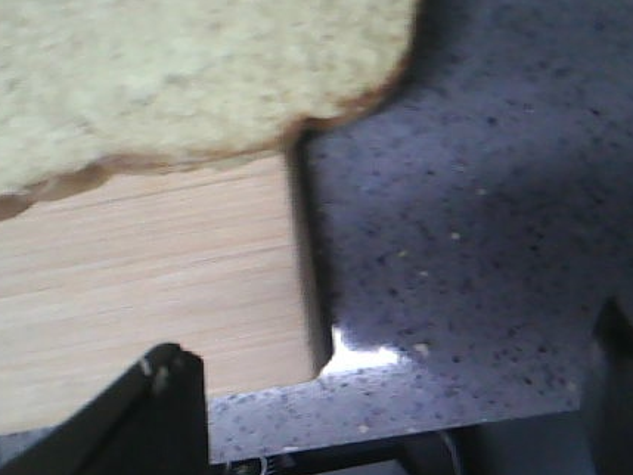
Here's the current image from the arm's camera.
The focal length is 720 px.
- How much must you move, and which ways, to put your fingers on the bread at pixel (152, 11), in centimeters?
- Left 6.8 centimeters; up 4.6 centimeters; forward 11.6 centimeters
